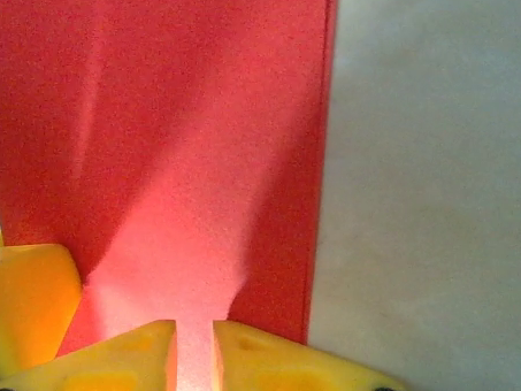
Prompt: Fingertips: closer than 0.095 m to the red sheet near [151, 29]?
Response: yes

